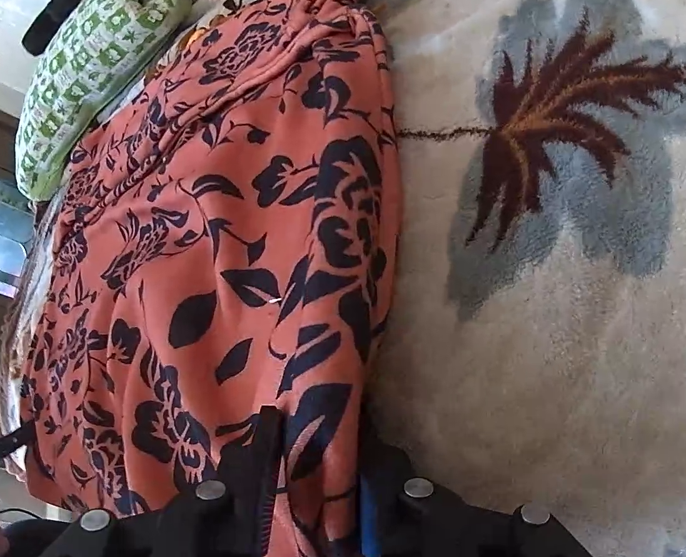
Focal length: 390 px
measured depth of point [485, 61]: 15 centimeters
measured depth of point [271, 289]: 16 centimeters
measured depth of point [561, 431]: 9 centimeters
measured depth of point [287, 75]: 22 centimeters
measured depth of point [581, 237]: 10 centimeters
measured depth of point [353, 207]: 13 centimeters
